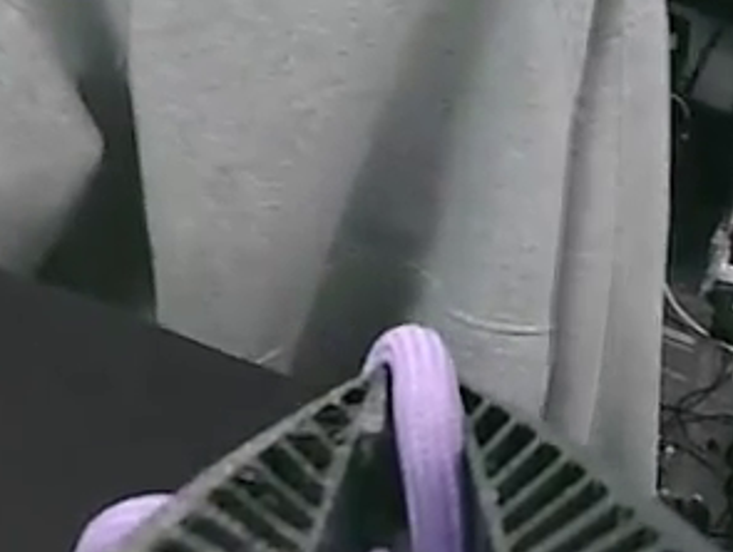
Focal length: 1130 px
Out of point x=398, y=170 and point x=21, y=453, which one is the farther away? point x=398, y=170
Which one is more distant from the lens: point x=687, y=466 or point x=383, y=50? point x=687, y=466
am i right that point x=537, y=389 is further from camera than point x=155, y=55 Yes
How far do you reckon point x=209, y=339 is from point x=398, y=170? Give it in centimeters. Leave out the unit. 16.8
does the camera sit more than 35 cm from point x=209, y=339 Yes
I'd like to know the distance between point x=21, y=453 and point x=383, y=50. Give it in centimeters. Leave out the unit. 29.9
